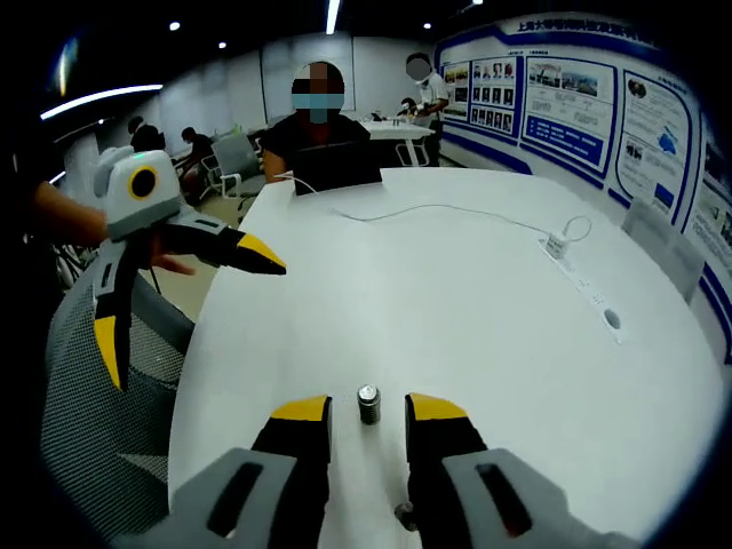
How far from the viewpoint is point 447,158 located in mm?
3904

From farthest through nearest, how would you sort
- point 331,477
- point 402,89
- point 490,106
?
point 402,89
point 490,106
point 331,477

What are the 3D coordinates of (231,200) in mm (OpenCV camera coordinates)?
(-1917, -1141, 2788)

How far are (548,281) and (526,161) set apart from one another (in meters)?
2.68

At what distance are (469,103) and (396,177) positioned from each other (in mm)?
3424

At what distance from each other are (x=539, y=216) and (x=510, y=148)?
2.62 metres

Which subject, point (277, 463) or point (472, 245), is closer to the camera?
point (277, 463)

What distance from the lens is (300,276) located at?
1.058 feet

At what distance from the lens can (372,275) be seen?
320 millimetres

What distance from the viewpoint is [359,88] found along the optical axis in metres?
3.31

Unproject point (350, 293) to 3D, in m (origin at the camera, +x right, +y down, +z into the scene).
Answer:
(-0.025, 0.012, 0.295)

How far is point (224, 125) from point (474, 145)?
435.0 centimetres

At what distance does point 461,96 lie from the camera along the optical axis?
2745 millimetres

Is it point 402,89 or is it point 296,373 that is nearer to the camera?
point 296,373

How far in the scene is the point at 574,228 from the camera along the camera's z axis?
17.34 inches

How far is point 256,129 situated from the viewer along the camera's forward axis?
3378 millimetres

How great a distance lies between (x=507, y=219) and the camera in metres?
0.45

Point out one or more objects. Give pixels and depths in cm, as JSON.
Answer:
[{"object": "person", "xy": [321, 127], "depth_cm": 65.7}]
